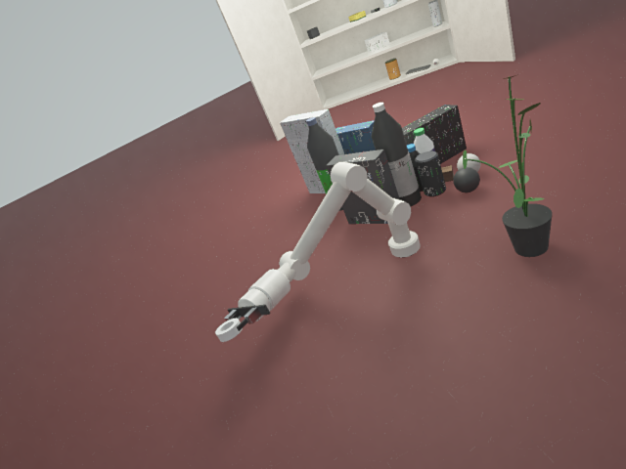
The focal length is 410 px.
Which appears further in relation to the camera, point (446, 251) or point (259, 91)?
point (259, 91)

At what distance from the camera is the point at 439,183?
1214 millimetres

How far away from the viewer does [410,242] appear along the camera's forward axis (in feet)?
3.36

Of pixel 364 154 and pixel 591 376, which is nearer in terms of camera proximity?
pixel 591 376

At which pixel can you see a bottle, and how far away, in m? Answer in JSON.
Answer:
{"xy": [395, 154], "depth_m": 1.160}

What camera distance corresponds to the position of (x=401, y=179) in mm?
1196

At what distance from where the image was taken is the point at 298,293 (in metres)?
1.08

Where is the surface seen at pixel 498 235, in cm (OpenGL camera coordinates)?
(43.7, -0.3, -97.6)

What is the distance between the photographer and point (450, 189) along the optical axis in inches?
48.84

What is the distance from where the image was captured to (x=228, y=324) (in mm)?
889

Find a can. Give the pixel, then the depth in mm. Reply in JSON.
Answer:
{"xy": [430, 173], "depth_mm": 1196}

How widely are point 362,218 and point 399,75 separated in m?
1.68

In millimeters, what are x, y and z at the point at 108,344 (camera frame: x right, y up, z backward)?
(-607, -326, -1228)

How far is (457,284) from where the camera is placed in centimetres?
89.2

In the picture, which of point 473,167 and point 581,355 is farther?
point 473,167

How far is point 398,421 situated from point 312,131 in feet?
2.89

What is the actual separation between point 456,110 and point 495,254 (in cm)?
62.7

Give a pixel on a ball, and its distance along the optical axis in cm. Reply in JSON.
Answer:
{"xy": [467, 180], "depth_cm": 114.2}

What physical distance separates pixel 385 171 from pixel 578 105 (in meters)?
0.78

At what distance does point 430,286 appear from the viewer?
3.009 ft
